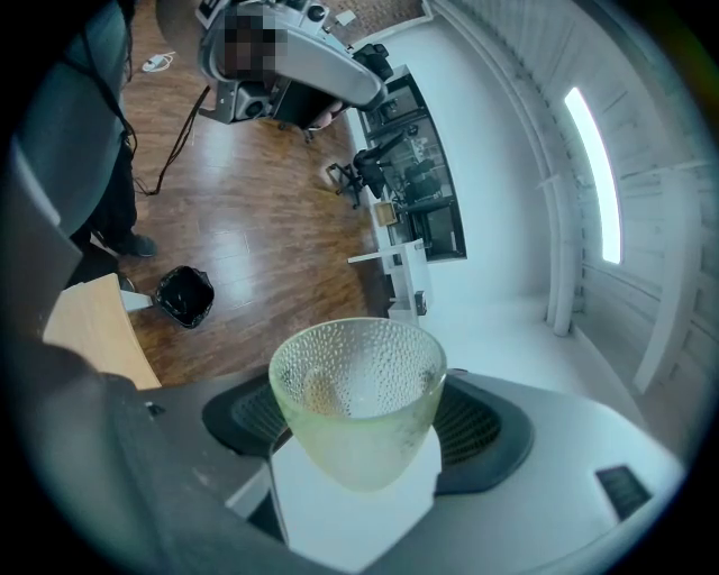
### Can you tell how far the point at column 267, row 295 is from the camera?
1.07 m

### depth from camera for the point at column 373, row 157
1.36 m

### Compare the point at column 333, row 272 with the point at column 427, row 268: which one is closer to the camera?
the point at column 333, row 272

